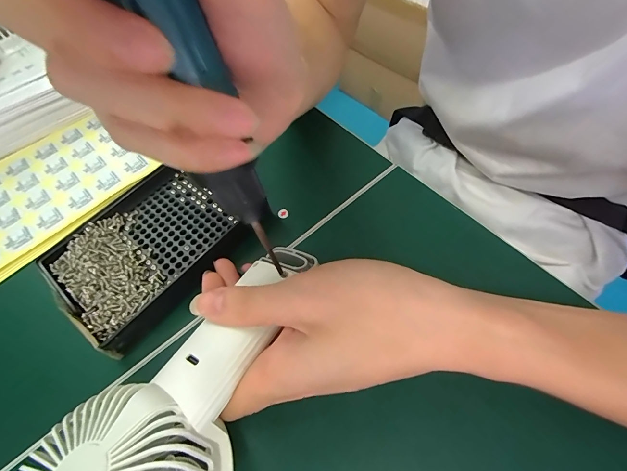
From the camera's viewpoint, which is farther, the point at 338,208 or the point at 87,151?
the point at 87,151

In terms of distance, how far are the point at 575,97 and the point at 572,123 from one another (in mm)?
22

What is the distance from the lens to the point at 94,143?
304 mm

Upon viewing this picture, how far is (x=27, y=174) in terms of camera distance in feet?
0.95

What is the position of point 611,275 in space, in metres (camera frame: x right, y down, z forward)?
(0.299, 0.040, 0.327)

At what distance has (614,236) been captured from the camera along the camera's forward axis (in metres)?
0.33

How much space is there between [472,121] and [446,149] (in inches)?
2.75

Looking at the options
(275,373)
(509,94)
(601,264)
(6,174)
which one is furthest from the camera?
(601,264)

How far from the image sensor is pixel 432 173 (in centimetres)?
35.3

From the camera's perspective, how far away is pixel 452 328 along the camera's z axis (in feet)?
0.44

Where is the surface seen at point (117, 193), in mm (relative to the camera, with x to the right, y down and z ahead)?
(-163, -35, 271)

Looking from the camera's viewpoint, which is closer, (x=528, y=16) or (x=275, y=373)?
(x=275, y=373)

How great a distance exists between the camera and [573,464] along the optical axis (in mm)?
184

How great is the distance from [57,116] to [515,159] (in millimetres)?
429

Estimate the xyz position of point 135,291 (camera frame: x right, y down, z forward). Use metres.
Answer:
(-0.115, 0.036, 0.210)

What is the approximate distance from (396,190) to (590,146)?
0.454 feet

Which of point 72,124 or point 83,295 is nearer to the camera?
point 83,295

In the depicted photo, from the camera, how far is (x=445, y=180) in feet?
1.12

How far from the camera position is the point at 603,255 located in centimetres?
32.1

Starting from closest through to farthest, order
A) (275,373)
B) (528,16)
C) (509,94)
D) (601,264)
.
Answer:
(275,373), (528,16), (509,94), (601,264)

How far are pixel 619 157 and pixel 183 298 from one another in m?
0.32

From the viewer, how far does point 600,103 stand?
0.676 feet

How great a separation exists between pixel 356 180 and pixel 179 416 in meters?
0.20
